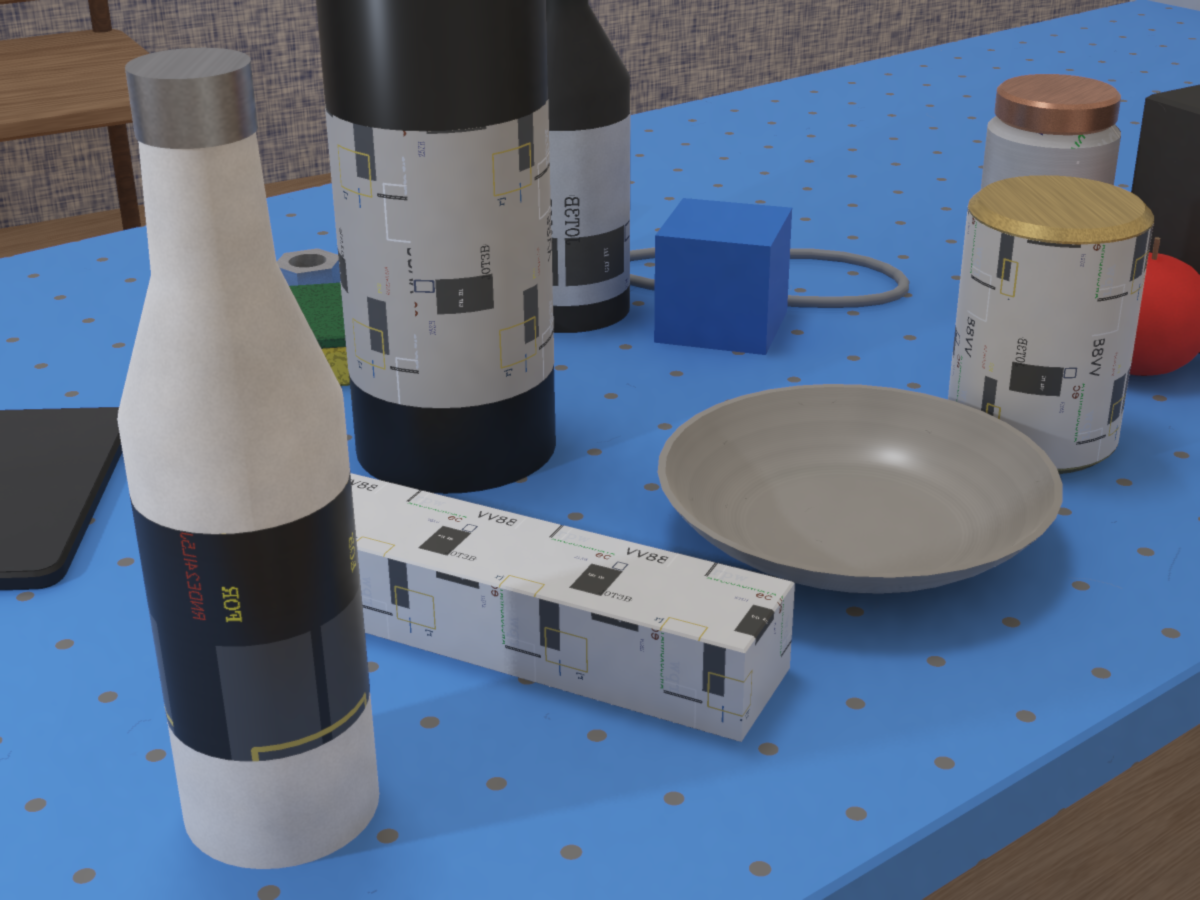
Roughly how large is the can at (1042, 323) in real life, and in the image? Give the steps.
Actual size ≈ 11.1 cm
Endpoints: (1025, 434), (1066, 176)
Apparent size = √((1066 - 1025)² + (434 - 176)²) = 261 px
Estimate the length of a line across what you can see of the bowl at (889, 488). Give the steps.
Actual size ≈ 15.2 cm
Endpoints: (662, 488), (1062, 488)
Apparent size = 1062 - 662 = 400 px
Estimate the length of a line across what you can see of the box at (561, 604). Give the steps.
Actual size ≈ 5.6 cm
Endpoints: (542, 683), (580, 530)
Apparent size = √((580 - 542)² + (683 - 530)²) = 158 px
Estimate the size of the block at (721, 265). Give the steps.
Actual size ≈ 7.7 cm
Endpoints: (714, 348), (727, 202)
Apparent size = √((727 - 714)² + (348 - 202)²) = 147 px
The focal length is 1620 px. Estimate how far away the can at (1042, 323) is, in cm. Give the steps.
Distance = focal length · actual size / apparent size = 1620 · 11.1 / 261 = 68.9 cm
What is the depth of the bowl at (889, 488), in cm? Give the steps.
Distance = focal length · actual size / apparent size = 1620 · 15.2 / 400 = 61.6 cm
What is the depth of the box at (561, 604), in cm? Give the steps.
Distance = focal length · actual size / apparent size = 1620 · 5.6 / 158 = 57.4 cm
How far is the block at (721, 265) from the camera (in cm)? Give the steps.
Distance = focal length · actual size / apparent size = 1620 · 7.7 / 147 = 84.9 cm
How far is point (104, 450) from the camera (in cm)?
69.4
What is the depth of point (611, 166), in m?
0.79
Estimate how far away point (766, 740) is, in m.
0.53
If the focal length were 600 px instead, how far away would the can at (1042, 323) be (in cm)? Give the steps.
Distance = focal length · actual size / apparent size = 600 · 11.1 / 261 = 25.5 cm
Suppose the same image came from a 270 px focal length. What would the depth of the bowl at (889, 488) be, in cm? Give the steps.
Distance = focal length · actual size / apparent size = 270 · 15.2 / 400 = 10.3 cm
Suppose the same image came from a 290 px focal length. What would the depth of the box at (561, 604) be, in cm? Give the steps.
Distance = focal length · actual size / apparent size = 290 · 5.6 / 158 = 10.3 cm
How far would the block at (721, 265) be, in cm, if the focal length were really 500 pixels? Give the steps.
Distance = focal length · actual size / apparent size = 500 · 7.7 / 147 = 26.2 cm
